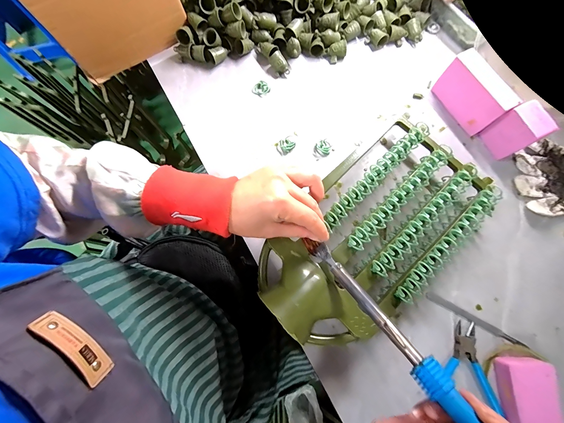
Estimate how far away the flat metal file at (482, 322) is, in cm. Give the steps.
Edges: (426, 293), (526, 347)
True span ≈ 15.6 cm
Span in pixels = √((526 - 426)² + (347 - 293)²) = 114 px
Focal length ≈ 250 px
Depth = focal length · true span / span in pixels = 250 · 15.6 / 114 = 34.2 cm
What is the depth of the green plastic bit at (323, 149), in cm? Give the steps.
Edges: (315, 156), (329, 142)
True span ≈ 3.2 cm
Span in pixels = √((329 - 315)² + (156 - 142)²) = 20 px
Depth = focal length · true span / span in pixels = 250 · 3.2 / 20 = 40.0 cm
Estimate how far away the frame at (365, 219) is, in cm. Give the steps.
Edges: (451, 151), (283, 328)
True span ≈ 33.1 cm
Span in pixels = √((451 - 283)² + (328 - 151)²) = 244 px
Depth = focal length · true span / span in pixels = 250 · 33.1 / 244 = 33.9 cm
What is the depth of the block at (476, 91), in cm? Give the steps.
Edges: (449, 64), (498, 118)
True span ≈ 11.3 cm
Span in pixels = √((498 - 449)² + (118 - 64)²) = 73 px
Depth = focal length · true span / span in pixels = 250 · 11.3 / 73 = 38.7 cm
